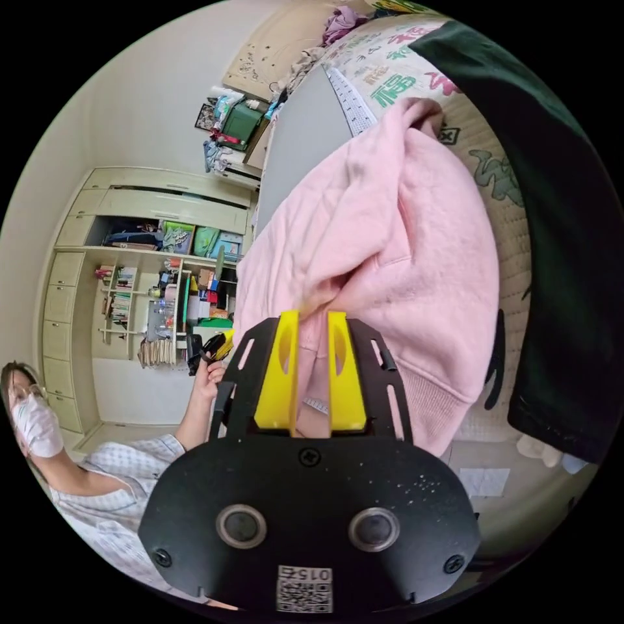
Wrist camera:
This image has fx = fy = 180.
(1) Between pixel (454,238) and pixel (212,211), which is further from where the shot was taken?
Solution: pixel (212,211)
(2) Find which of pixel (175,198) and pixel (227,184) lies farther from the camera.
Solution: pixel (227,184)
(3) does pixel (248,227) sit further than 1.9 m away from the lens
Solution: yep
(4) distance from camera to pixel (207,196)? Measure in meters.
Solution: 2.16
(5) Estimate the camera's range to pixel (186,286). Measure in meters.
Solution: 2.15
(6) dist pixel (175,198) to pixel (227,184)? Measure in meters.
Solution: 0.87
